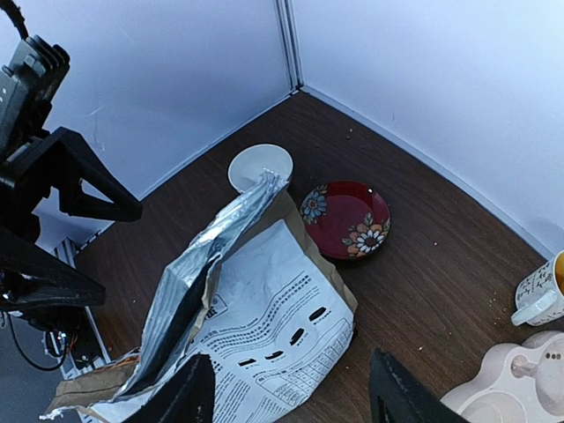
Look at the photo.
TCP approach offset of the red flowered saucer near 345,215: 0.406 m
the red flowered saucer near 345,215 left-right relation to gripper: right
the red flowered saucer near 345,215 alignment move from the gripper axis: 0.100 m to the right, then 0.130 m down
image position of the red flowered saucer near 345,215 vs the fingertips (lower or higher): higher
